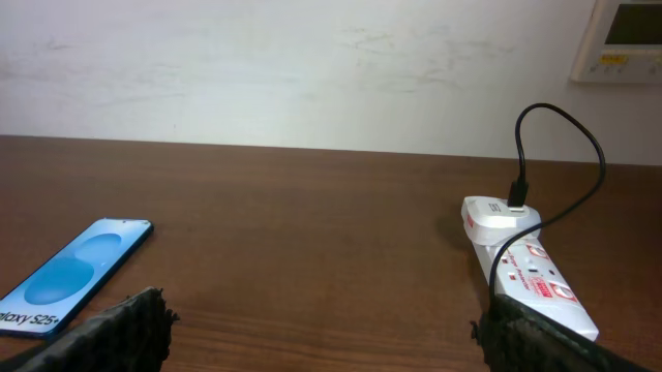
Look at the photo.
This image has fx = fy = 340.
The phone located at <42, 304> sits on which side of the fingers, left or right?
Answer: left
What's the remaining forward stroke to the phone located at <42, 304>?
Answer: 0.152 meters
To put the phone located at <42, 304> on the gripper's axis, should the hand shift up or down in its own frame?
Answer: down
